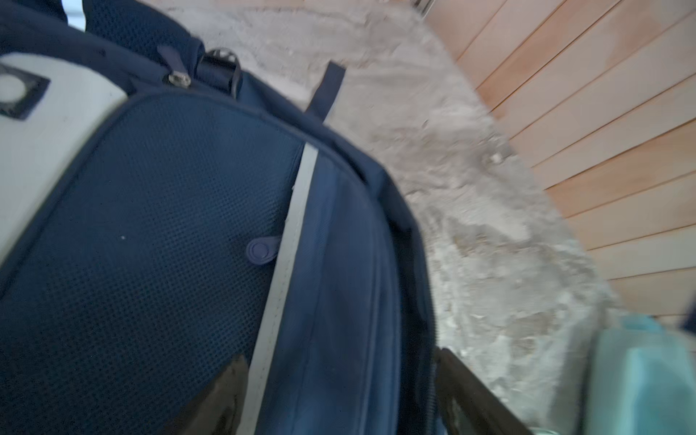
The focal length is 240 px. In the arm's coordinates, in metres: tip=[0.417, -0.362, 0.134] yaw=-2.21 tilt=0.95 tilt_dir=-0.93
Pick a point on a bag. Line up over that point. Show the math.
Bag: pixel (214, 275)
Going straight down, the gripper lands at: (315, 359)
Gap right in the image ≈ -0.053 m
Gap up in the image ≈ 0.036 m
Image right, in the arm's axes = (cos(yaw), sin(yaw)) = (cos(-2.21), sin(-2.21)) = (-0.597, -0.803)
Image up, in the arm's axes = (-sin(yaw), cos(yaw)) = (0.803, -0.597)
Move = gap right × image right + gap up × image up = -0.053 × (-0.597, -0.803) + 0.036 × (0.803, -0.597) = (0.061, 0.021) m
New position = tip + move = (0.417, -0.362) + (0.061, 0.021) = (0.478, -0.341) m
Distance to move = √(0.061² + 0.021²) = 0.065 m
Already lined up (within 0.02 m)? 0.065 ≥ 0.02, so no
